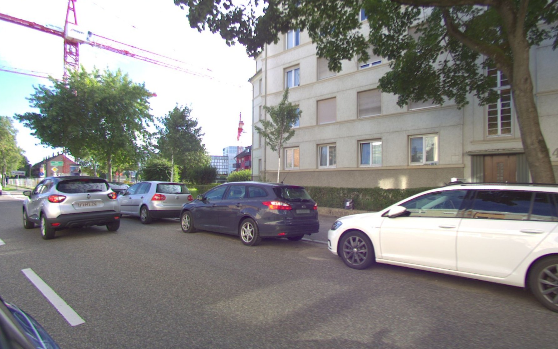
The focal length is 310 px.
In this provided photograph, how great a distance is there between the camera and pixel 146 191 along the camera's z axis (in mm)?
10672

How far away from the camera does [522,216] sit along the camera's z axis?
148 inches

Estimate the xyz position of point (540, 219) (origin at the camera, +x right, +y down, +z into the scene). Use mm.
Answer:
(3076, 511, 3647)

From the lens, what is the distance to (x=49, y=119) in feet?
75.2

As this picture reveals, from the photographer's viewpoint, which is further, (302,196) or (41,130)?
(41,130)

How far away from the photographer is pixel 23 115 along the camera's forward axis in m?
22.6

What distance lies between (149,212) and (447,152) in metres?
14.5

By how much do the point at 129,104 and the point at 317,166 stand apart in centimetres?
1598

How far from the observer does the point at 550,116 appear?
44.0 feet

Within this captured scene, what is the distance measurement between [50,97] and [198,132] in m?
12.3

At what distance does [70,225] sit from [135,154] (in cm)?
2238

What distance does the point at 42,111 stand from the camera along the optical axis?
74.8ft

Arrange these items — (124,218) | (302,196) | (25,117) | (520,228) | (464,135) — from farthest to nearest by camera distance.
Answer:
(25,117) > (464,135) > (124,218) > (302,196) > (520,228)

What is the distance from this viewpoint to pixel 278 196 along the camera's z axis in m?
6.77

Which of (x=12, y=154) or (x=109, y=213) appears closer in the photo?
(x=109, y=213)

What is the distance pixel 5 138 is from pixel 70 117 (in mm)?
71210

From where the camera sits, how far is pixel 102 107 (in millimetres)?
24030

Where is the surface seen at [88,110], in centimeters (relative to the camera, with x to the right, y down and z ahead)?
(-1495, -486, 2447)

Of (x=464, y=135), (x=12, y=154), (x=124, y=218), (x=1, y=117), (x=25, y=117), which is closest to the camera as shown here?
(x=124, y=218)

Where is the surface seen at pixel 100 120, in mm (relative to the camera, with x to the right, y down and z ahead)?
(-14803, -4379, 25983)

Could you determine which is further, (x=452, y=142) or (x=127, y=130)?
(x=127, y=130)

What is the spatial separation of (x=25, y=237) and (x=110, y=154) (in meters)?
20.7

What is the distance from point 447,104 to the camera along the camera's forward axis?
16099mm
